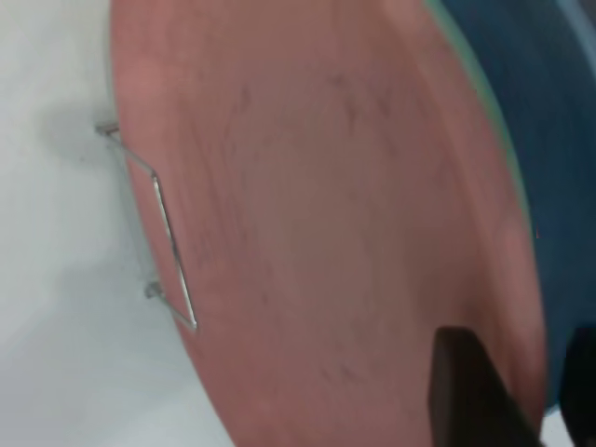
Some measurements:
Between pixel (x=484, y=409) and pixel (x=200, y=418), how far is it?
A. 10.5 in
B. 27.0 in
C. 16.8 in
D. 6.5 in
A. 10.5 in
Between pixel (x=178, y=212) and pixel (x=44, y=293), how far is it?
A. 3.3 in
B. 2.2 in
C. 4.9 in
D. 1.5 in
A. 3.3 in
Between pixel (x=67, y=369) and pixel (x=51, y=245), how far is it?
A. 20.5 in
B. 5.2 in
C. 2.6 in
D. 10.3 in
C. 2.6 in
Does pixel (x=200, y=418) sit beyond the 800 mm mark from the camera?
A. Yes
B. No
B. No
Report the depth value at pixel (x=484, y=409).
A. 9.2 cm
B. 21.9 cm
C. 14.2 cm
A. 9.2 cm
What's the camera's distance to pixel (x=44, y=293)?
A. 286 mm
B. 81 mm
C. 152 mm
A. 286 mm
